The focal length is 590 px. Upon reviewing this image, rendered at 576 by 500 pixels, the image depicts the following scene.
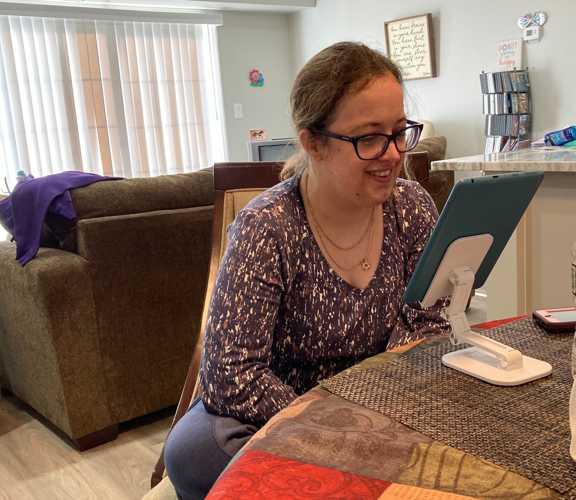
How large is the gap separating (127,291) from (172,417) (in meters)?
0.62

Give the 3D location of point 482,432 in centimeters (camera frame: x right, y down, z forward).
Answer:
(20, 19, 60)

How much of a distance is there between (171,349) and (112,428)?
0.37 m

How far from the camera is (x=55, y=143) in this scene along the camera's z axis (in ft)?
15.6

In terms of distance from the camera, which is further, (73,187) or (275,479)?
(73,187)

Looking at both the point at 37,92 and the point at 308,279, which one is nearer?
the point at 308,279

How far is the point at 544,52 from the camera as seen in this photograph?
12.9 feet

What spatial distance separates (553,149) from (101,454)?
2.04m

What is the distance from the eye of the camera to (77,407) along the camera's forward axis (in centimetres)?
215

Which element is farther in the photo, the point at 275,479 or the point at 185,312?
the point at 185,312

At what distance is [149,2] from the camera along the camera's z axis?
16.2 feet

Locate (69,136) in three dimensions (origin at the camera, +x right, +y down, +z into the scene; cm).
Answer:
(-179, -93, 483)

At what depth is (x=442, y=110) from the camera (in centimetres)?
470

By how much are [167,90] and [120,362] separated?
11.8 feet

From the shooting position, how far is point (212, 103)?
5.57 meters

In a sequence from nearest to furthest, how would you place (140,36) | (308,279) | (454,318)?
(454,318)
(308,279)
(140,36)

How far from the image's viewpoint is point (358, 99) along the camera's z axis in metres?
1.05

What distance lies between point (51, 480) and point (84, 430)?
0.21 m

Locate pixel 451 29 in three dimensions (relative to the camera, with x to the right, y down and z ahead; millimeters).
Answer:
(1243, -1681, 4480)

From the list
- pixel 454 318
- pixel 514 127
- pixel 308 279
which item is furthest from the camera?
pixel 514 127

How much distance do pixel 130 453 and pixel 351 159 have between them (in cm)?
161

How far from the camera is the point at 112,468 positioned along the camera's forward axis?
2.08 m

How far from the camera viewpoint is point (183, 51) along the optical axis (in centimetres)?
535
